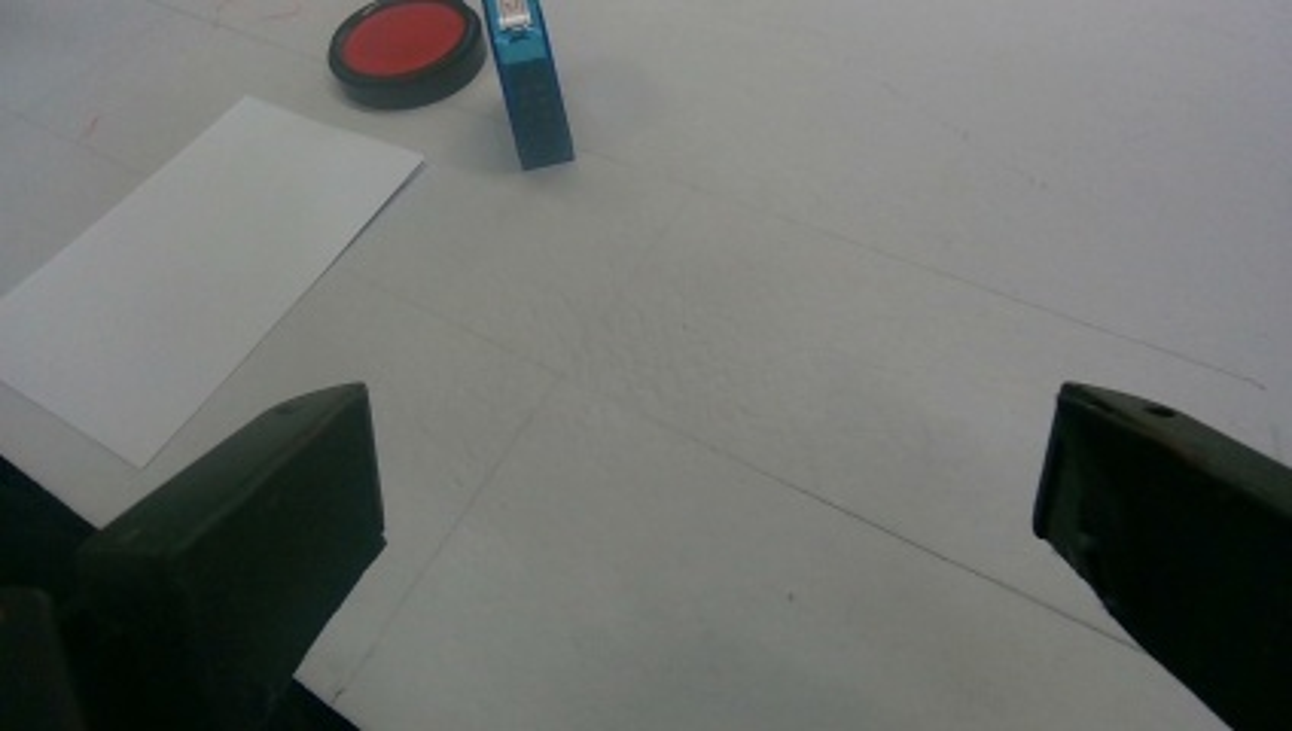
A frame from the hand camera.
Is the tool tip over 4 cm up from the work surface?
Yes
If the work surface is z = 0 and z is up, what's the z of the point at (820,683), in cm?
0.0
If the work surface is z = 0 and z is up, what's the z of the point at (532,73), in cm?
4.1
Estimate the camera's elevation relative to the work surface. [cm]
18.2
